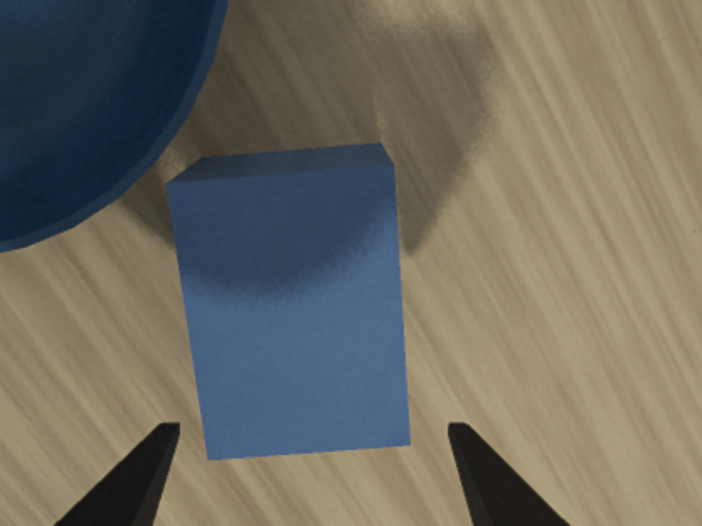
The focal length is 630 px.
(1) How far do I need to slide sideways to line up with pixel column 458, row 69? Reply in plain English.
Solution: For pixel column 458, row 69: 46 mm right.
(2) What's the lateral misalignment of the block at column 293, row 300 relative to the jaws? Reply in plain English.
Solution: That's 6 mm left.
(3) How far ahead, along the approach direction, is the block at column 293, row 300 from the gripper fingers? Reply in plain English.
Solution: 18 mm from the fingertips.
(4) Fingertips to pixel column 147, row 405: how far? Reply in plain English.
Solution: About 94 mm straight-line.
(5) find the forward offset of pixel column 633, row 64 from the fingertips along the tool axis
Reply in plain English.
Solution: 62 mm ahead.
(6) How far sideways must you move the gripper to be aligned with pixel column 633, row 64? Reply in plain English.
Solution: Estimate: 102 mm right.
